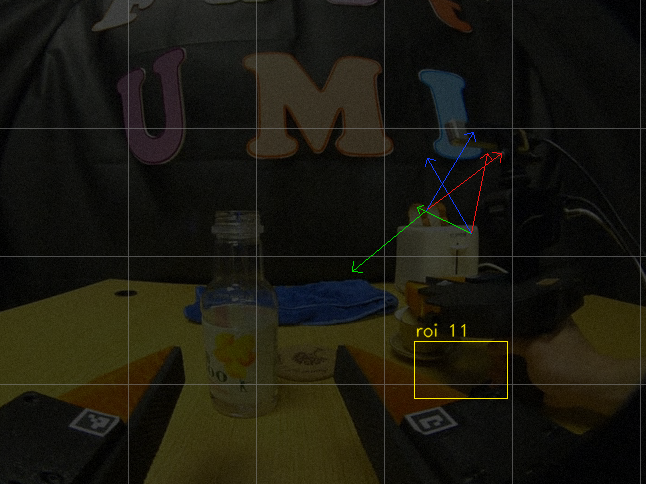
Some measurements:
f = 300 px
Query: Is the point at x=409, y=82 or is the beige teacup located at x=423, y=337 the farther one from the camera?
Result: point at x=409, y=82
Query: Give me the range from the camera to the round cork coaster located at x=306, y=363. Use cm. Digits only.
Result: 31.3
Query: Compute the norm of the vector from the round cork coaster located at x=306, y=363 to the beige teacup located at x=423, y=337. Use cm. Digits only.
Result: 13.5
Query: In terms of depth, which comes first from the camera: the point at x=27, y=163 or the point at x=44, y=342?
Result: point at x=44, y=342
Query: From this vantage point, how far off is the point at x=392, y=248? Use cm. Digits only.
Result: 70.0
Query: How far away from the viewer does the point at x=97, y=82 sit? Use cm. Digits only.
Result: 51.1
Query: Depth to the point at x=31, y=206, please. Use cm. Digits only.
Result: 50.0
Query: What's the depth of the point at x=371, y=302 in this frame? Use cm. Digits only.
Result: 49.3
